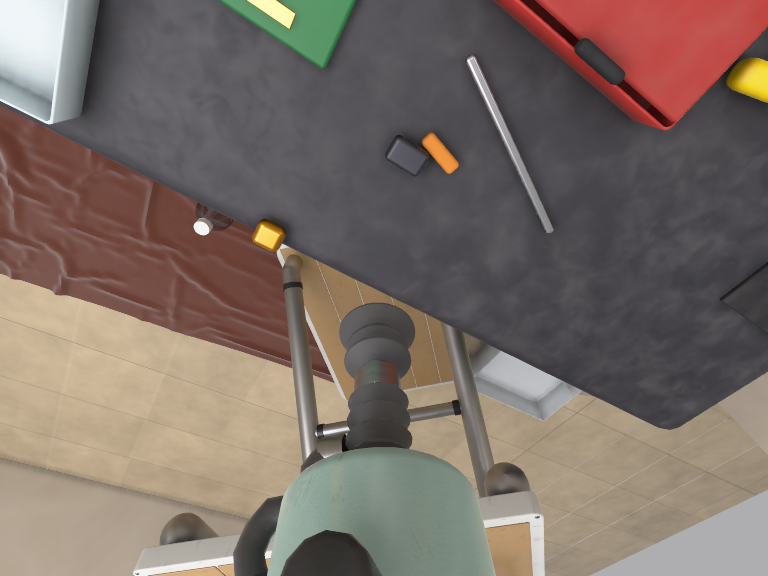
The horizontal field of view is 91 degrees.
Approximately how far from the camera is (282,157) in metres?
0.406

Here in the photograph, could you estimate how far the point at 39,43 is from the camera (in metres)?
0.343

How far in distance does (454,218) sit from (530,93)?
0.482ft

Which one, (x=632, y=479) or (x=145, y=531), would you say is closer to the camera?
(x=145, y=531)

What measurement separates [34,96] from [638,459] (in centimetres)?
264.1

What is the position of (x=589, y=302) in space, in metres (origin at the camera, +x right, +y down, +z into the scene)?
(0.285, 0.020, 0.523)

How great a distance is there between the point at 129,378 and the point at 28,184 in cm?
84.2

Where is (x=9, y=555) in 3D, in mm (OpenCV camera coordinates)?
(-1657, 1184, 1669)

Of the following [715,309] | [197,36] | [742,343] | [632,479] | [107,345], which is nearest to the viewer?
[197,36]

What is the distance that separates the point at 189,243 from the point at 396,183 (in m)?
1.074

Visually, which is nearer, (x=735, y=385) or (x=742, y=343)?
(x=742, y=343)

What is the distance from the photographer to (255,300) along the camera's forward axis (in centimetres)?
140.2

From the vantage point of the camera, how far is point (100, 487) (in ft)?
6.610

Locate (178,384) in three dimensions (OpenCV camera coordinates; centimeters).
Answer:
(-89.3, 41.9, 163.8)

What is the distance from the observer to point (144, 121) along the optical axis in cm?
38.3

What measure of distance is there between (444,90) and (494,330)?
326 millimetres

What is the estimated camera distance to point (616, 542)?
8.474 ft

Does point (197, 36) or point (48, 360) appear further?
point (48, 360)

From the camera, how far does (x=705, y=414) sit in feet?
6.039

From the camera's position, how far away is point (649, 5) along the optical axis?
0.294 metres

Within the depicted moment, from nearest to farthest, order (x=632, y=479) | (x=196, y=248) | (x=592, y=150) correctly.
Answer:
(x=592, y=150)
(x=196, y=248)
(x=632, y=479)

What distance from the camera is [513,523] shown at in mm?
392

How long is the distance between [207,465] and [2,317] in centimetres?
111.2
